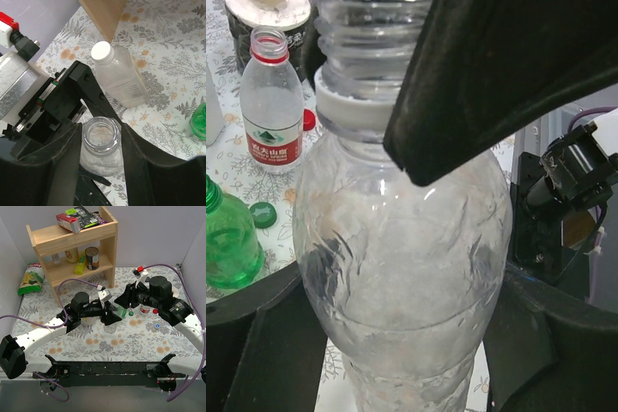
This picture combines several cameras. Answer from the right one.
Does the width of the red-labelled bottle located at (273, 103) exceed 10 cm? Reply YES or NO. NO
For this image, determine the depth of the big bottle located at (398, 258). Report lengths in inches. 3 in
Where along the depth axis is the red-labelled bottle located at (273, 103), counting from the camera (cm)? 33 cm
